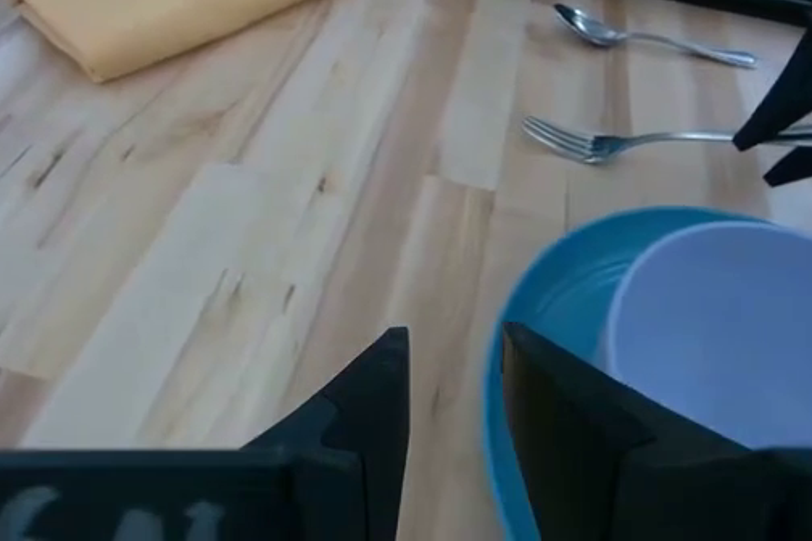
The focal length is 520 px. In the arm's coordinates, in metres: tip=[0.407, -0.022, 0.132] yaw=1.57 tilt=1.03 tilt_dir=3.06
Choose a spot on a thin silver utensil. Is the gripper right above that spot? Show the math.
Thin silver utensil: at (587, 26)
Spot straight below the gripper: (391, 508)
Gap right in the picture ≈ 0.154 m
Gap up in the picture ≈ 0.362 m
Picture right, in the arm's axes = (cos(yaw), sin(yaw)) = (cos(1.57), sin(1.57)) = (0.001, 1.000)
Picture up, in the arm's axes = (-sin(yaw), cos(yaw)) = (-1.000, 0.001)
Move = gap right × picture right + gap up × picture up = 0.154 × (0.001, 1.000) + 0.362 × (-1.000, 0.001) = (-0.362, 0.154) m
New position = tip + move = (0.407, -0.022) + (-0.362, 0.154) = (0.045, 0.132) m
Length of the move = √((-0.362)² + 0.154²) = 0.393 m
Lined up (within 0.02 m)? 0.393 ≥ 0.02, so no
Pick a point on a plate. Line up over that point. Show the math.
Plate: at (558, 301)
Spot straight below the gripper: (391, 508)
Gap right in the picture ≈ 0.081 m
Gap up in the picture ≈ 0.092 m
Picture right, in the arm's axes = (cos(yaw), sin(yaw)) = (cos(1.57), sin(1.57)) = (0.001, 1.000)
Picture up, in the arm's axes = (-sin(yaw), cos(yaw)) = (-1.000, 0.001)
Move = gap right × picture right + gap up × picture up = 0.081 × (0.001, 1.000) + 0.092 × (-1.000, 0.001) = (-0.092, 0.081) m
New position = tip + move = (0.407, -0.022) + (-0.092, 0.081) = (0.315, 0.059) m
Length of the move = √((-0.092)² + 0.081²) = 0.123 m
Already lined up (within 0.02 m)? 0.123 ≥ 0.02, so no
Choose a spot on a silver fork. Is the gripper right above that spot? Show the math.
Silver fork: at (590, 148)
Spot straight below the gripper: (391, 508)
Gap right in the picture ≈ 0.131 m
Gap up in the picture ≈ 0.224 m
Picture right, in the arm's axes = (cos(yaw), sin(yaw)) = (cos(1.57), sin(1.57)) = (0.001, 1.000)
Picture up, in the arm's axes = (-sin(yaw), cos(yaw)) = (-1.000, 0.001)
Move = gap right × picture right + gap up × picture up = 0.131 × (0.001, 1.000) + 0.224 × (-1.000, 0.001) = (-0.224, 0.131) m
New position = tip + move = (0.407, -0.022) + (-0.224, 0.131) = (0.183, 0.109) m
Length of the move = √((-0.224)² + 0.131²) = 0.259 m
Lined up (within 0.02 m)? 0.259 ≥ 0.02, so no
